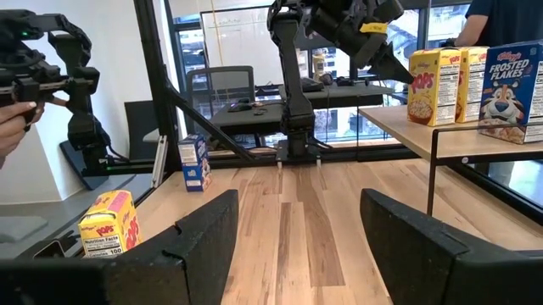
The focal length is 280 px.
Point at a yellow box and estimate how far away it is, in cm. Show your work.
Pixel: (473, 54)
Endpoints: (468, 121), (473, 47)
Apparent size = sqrt((473 - 468)**2 + (121 - 47)**2) = 74 px
Real size ~ 12.2 cm
Distance from the camera = focal length * real size / apparent size = 280 * 12.2 / 74 = 46.2 cm
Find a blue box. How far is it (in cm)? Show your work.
Pixel: (193, 146)
Endpoints: (190, 134), (200, 190)
Apparent size = sqrt((200 - 190)**2 + (190 - 134)**2) = 57 px
Real size ~ 13.4 cm
Distance from the camera = focal length * real size / apparent size = 280 * 13.4 / 57 = 65.8 cm
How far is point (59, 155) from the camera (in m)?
2.769
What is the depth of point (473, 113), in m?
0.474
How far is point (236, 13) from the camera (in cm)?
310.2
